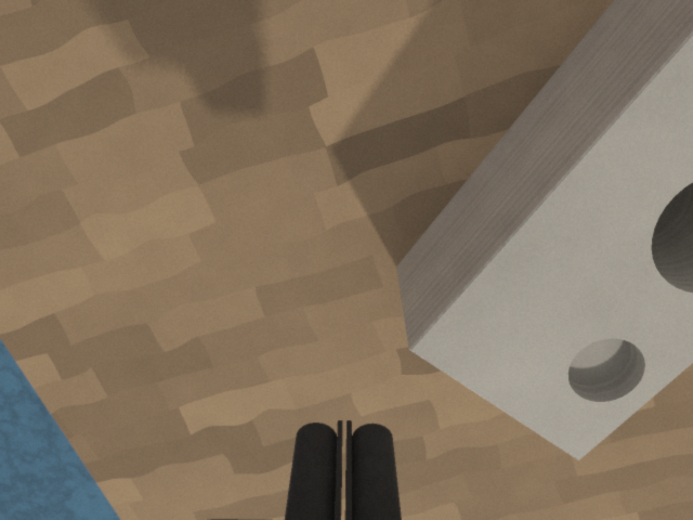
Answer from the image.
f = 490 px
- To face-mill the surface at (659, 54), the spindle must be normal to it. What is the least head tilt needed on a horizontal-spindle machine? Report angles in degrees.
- 0°
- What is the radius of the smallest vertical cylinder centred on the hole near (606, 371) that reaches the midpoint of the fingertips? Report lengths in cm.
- 7.2 centimetres
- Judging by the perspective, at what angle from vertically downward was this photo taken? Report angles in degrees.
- 21°
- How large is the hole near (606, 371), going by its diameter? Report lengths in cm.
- 2.1 centimetres
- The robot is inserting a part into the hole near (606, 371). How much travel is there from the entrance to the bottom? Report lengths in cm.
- 0.8 centimetres
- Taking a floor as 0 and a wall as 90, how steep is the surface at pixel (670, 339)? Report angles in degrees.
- 0°
